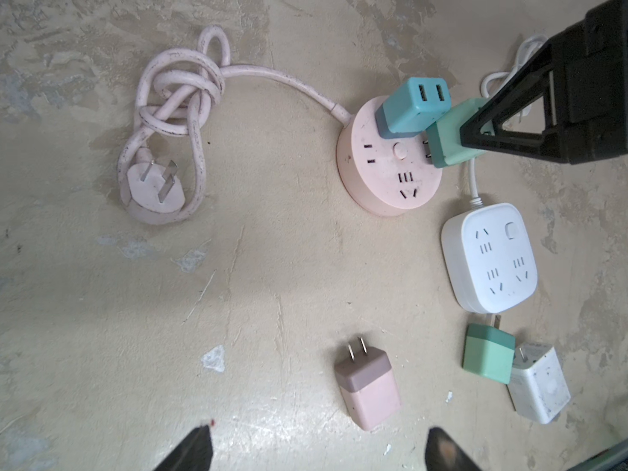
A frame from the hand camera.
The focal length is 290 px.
[request] Splitting the picture with one vertical line so the plug at pixel <365, 378> and the white socket block at pixel <538, 390> land on different sides, which side gets the white socket block at pixel <538, 390>: right or left?
[reply] right
[request] Suppose someone exchanges the positions of the white socket block at pixel <538, 390> and the plug at pixel <365, 378>; where would the white socket block at pixel <538, 390> sit relative to the plug at pixel <365, 378> in the photo, right or left?
[reply] left
